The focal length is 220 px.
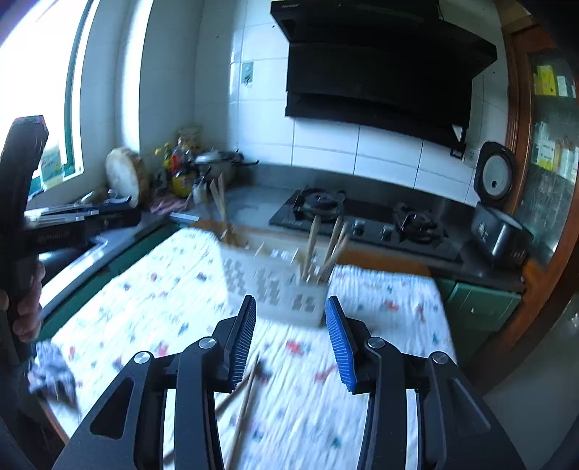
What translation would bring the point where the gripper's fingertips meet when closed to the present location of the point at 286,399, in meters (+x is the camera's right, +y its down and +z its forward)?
(-0.004, 0.182, 0.135)

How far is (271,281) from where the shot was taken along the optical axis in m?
0.349

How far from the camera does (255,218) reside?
816 millimetres

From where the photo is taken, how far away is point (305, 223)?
796mm

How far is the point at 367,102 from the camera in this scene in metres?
0.813

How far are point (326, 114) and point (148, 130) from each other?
0.881m

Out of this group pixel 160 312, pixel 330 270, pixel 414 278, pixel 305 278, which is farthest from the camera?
pixel 414 278

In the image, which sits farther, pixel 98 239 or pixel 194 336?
pixel 98 239

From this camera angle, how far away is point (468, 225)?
3.054ft

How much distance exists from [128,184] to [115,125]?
1.529 feet

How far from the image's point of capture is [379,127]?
0.855 m

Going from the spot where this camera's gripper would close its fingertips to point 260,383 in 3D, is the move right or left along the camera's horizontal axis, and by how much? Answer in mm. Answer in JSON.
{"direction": "left", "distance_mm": 43}

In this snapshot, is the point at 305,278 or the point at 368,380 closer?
the point at 368,380

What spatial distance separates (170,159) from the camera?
919mm

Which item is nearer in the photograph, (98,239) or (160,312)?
(160,312)

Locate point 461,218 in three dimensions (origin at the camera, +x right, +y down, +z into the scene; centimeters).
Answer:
(93.3, -15.0, 93.6)

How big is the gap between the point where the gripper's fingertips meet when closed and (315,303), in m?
0.237

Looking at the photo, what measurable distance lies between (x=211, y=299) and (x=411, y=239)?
719 millimetres

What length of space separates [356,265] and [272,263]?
326 mm

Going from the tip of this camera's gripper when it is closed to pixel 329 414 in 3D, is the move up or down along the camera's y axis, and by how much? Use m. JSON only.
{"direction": "down", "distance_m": 0.199}

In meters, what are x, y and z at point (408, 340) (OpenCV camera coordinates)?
(0.230, 0.182, 0.356)

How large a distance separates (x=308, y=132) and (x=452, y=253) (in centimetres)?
86.9

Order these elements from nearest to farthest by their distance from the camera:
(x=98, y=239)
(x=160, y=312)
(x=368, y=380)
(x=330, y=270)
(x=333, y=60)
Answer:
(x=368, y=380)
(x=330, y=270)
(x=160, y=312)
(x=98, y=239)
(x=333, y=60)

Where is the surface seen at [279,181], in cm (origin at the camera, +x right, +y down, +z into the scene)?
(-5.1, -34.8, 116.3)

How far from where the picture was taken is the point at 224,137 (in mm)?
1147

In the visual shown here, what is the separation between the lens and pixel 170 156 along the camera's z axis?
928 millimetres

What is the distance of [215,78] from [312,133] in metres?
0.680
